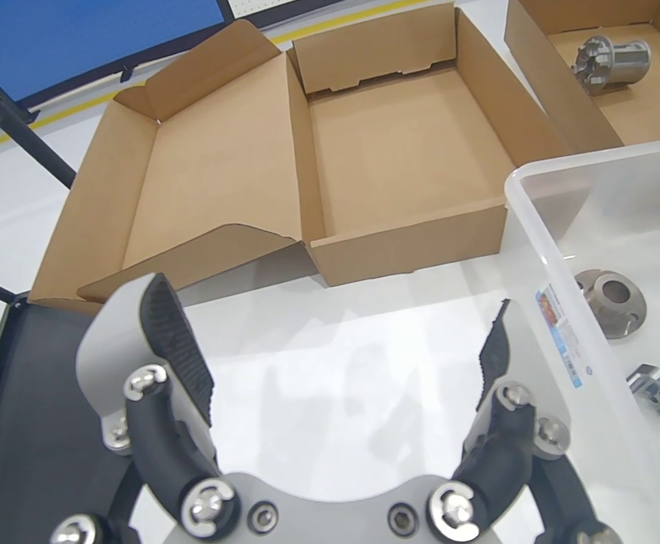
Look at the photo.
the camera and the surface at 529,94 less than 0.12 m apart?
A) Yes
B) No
B) No
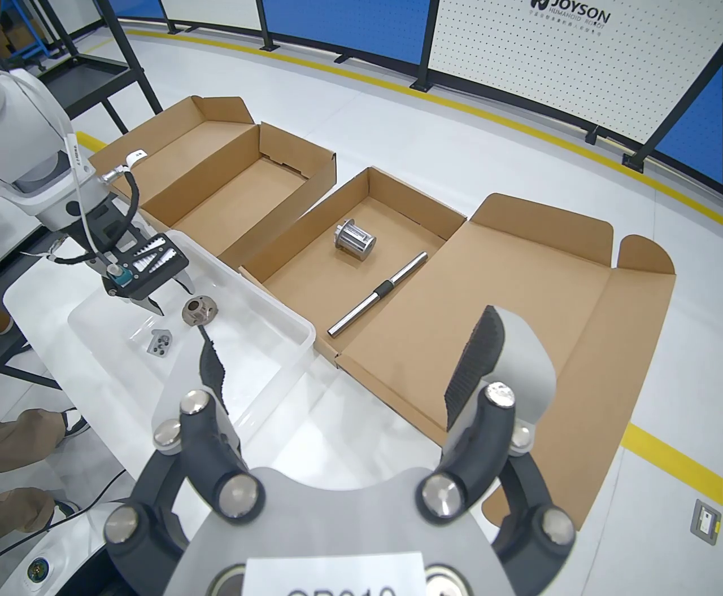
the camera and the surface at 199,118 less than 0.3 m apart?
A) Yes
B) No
B) No
